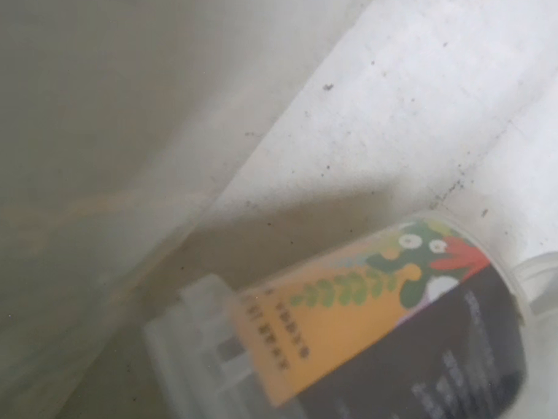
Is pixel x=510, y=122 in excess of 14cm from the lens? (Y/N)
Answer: N
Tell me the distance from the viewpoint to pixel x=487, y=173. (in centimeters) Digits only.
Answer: 10.1
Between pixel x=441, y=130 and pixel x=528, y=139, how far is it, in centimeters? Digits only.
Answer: 2.3
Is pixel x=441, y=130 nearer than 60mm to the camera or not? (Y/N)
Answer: N
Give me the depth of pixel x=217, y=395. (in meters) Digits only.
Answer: 0.072
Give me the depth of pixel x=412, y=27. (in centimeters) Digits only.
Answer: 9.9
